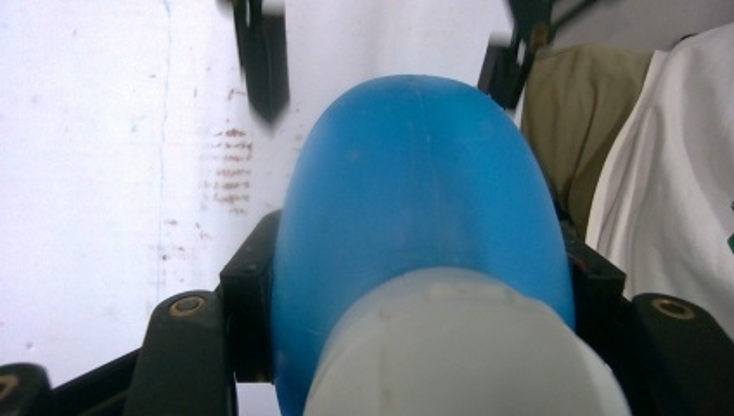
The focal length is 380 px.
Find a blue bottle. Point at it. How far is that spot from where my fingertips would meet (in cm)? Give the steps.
Where the fingertips would meet: pixel (399, 233), depth ~ 11.4 cm
Blue bottle: pixel (419, 191), depth ~ 7.4 cm
Ahead = object depth - fingertip depth = 7.4 - 11.4 = -4.0 cm
Right of the fingertips ~ 0.1 cm
Down from the fingertips ~ -1.1 cm
Distance = sqrt(ahead**2 + right**2 + down**2) = sqrt((-4.0)**2 + 0.1**2 + (-1.1)**2) = 4.1 cm
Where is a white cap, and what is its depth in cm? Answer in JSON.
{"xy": [444, 347], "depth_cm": 5.3}
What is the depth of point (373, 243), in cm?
7.2
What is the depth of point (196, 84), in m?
0.316
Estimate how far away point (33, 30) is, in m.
0.317
